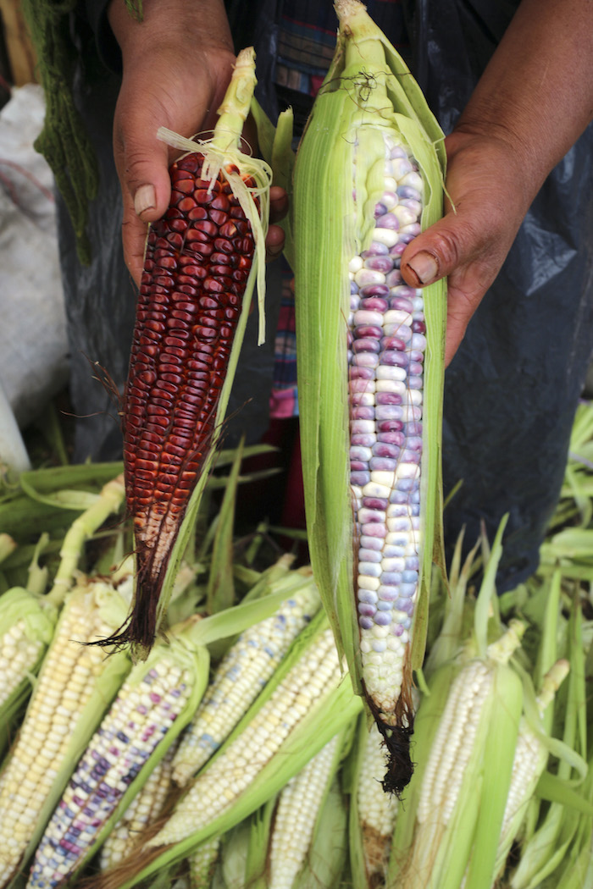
Report the point-to-point distance between the red corn cob at (x=182, y=349) and the white kernel corn ear at (x=241, y=681). I need it in cm. Number only.
=> 24
Report the point-to-point distance between pixel (x=361, y=610) and the white corn cob at (x=255, y=743). I need it in cm. Number only.
=> 16
Report the point-to-point distance between pixel (x=68, y=715) and pixel (x=407, y=208). I need it in cm. Number only.
=> 35
How far does pixel (x=361, y=610) lie from the point of view of this shot, in cm? Number only.
=> 36
What's the depth to the red corn cob at (x=182, y=349), in cm? Number only.
=> 36
What is the depth separation between pixel (x=161, y=16) and the white kernel corn ear at (x=241, y=681), the farther of the two, in cm? Number only.
=> 7
